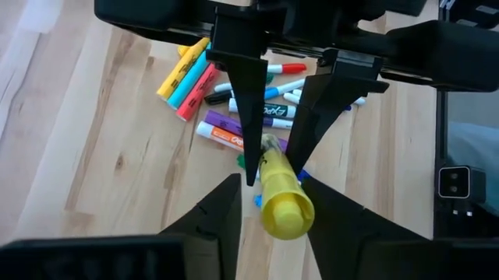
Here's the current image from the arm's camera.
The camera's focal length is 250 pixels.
**For a loop over y counting up from 0 in top-left-origin pixel coordinates, which is reached first, the yellow marker @ [288, 212] or the purple marker @ [215, 119]?**
the purple marker

**With view-space z negative in front of the camera, would the yellow marker @ [288, 212] or the purple marker @ [215, 119] have a z of smaller magnitude? Answer the yellow marker @ [288, 212] or the purple marker @ [215, 119].**
the yellow marker

**Which direction, left or right, do you sweep the purple marker @ [215, 119] to get it closer to the gripper, as the camera sees it?**
right

